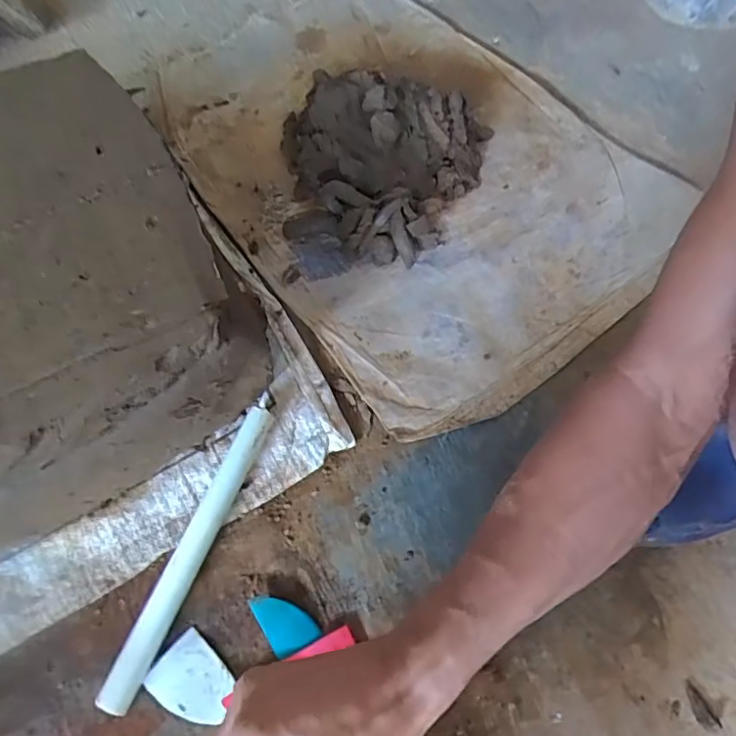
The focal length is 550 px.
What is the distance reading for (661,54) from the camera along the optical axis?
2.431 feet

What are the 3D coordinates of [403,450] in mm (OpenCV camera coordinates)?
(34, 79, 522)

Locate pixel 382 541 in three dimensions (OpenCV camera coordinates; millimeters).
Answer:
(13, 155, 487)

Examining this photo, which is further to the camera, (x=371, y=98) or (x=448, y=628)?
(x=371, y=98)

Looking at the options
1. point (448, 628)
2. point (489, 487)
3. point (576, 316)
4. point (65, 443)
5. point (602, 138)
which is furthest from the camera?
point (602, 138)

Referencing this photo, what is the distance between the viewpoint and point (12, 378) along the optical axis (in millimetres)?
365

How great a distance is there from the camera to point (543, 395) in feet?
1.763

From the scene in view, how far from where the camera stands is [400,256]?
24.14 inches

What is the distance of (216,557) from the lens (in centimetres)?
48.9

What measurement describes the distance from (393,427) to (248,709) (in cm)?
29.4

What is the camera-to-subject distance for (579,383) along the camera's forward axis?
53.9 centimetres

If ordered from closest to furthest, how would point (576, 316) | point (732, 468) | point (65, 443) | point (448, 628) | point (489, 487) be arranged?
point (448, 628)
point (65, 443)
point (732, 468)
point (489, 487)
point (576, 316)

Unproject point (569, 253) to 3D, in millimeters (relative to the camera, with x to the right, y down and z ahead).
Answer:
(225, -128, 610)

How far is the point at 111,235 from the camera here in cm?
41.7

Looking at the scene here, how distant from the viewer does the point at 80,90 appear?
0.487 metres

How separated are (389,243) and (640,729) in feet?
1.613

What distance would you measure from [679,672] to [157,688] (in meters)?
0.418

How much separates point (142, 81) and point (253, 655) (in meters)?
0.843

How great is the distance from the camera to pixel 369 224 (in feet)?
1.947

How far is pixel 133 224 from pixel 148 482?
244 millimetres

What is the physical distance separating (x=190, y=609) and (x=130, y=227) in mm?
322

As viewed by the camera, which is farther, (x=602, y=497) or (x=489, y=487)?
(x=489, y=487)

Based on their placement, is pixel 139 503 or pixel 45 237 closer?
pixel 45 237
